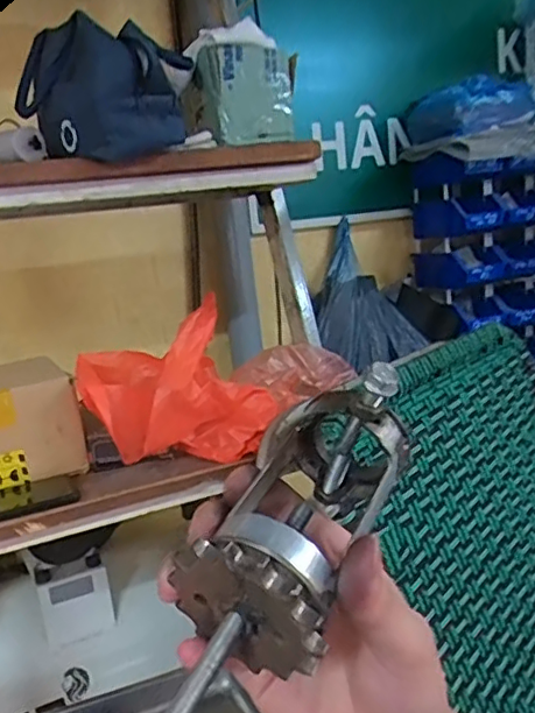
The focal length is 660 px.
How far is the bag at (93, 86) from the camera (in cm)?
80.5
